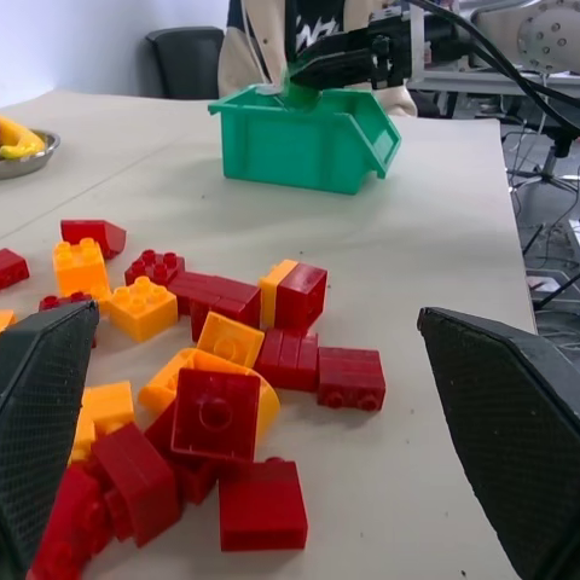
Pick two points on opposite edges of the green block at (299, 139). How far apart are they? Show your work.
True span ≈ 19.6 cm
Edges: (221, 137), (399, 143)
Span in pixels = sqrt((399 - 221)^2 + (143 - 137)^2) = 178 px
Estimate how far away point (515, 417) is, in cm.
7.1
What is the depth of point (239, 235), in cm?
41.3
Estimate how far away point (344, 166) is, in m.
0.47
